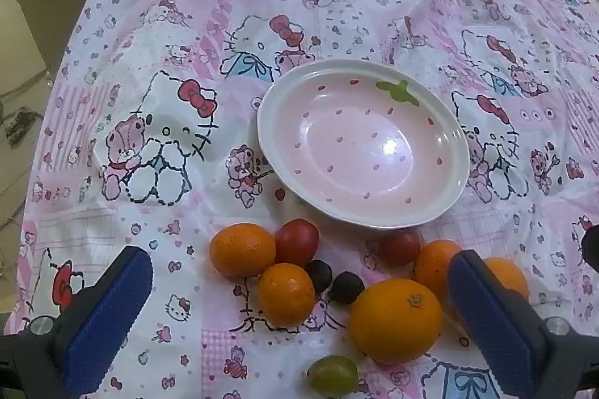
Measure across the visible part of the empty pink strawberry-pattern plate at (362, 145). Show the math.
True span ~ 19.9 cm
Edges: (265, 94), (462, 192)
Span in the image = sqrt((462 - 265)**2 + (192 - 94)**2) = 220 px
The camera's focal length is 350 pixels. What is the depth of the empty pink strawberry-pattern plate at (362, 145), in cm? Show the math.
Depth = focal length * true span / span in the image = 350 * 19.9 / 220 = 31.7 cm
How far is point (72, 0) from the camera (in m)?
0.63
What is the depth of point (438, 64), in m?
0.40
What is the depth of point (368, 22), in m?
0.43
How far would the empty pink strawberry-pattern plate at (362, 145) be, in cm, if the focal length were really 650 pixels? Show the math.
Depth = focal length * true span / span in the image = 650 * 19.9 / 220 = 58.8 cm
